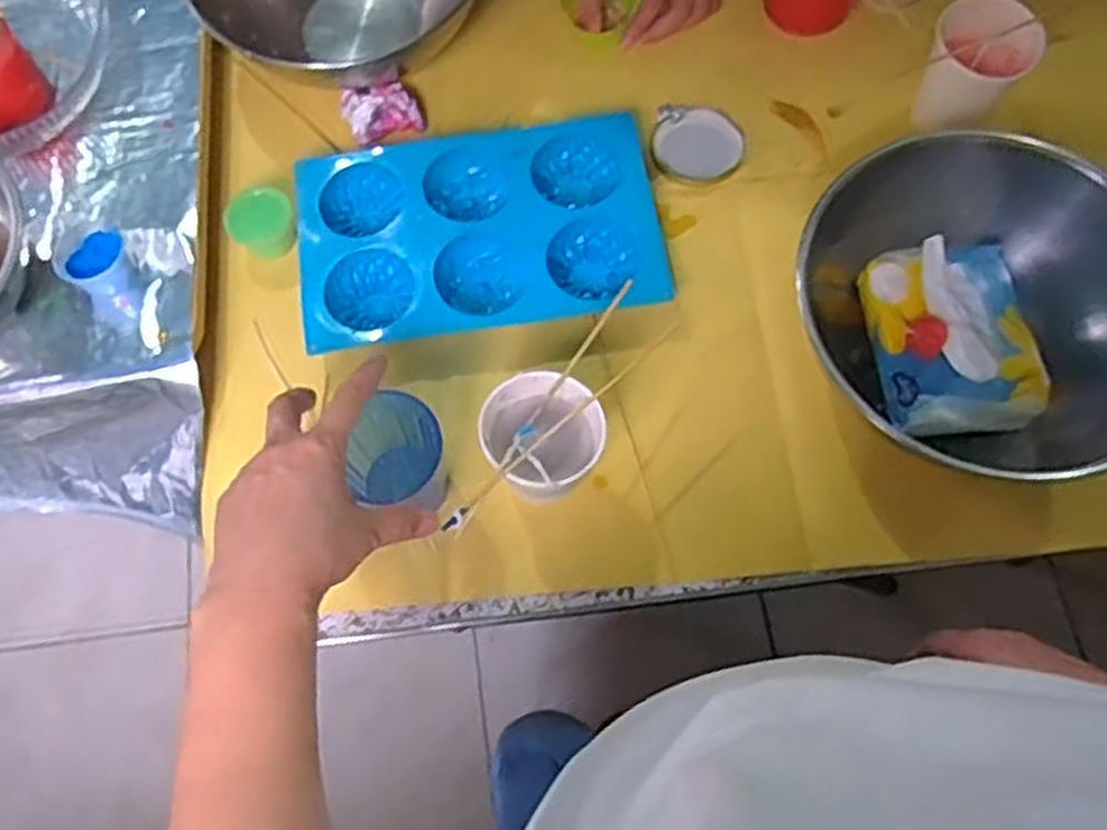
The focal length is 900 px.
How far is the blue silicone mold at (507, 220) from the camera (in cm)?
66.8
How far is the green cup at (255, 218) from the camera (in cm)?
68.2
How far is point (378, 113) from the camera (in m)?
0.708
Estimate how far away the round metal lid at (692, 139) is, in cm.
71.0
